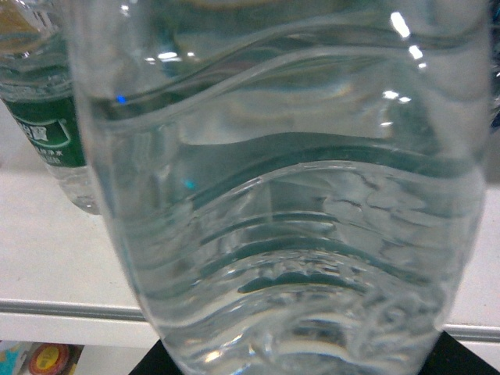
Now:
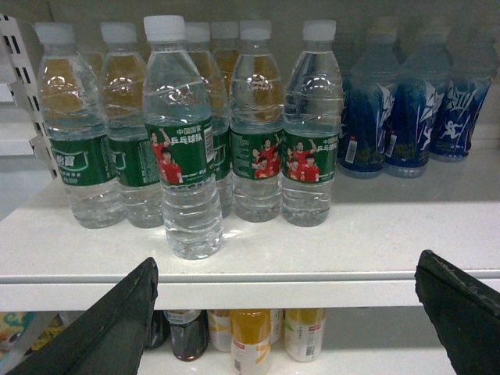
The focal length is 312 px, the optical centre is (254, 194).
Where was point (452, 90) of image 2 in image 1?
out of view
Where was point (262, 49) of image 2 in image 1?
out of view
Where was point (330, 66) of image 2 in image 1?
out of view
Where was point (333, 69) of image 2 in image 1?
out of view
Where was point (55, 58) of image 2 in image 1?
out of view
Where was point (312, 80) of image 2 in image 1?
out of view
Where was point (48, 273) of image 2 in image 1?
[40, 298]
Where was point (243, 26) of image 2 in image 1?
out of view
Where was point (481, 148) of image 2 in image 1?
out of view
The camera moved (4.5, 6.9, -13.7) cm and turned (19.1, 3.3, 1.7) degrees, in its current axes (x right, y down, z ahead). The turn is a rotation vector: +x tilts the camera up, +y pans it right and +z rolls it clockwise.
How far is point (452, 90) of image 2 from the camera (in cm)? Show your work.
Match in image 1: out of view, so can't triangulate
Estimated depth: about 50.7 cm
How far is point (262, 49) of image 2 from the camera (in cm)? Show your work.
Match in image 1: out of view, so can't triangulate
Estimated depth: about 31.5 cm
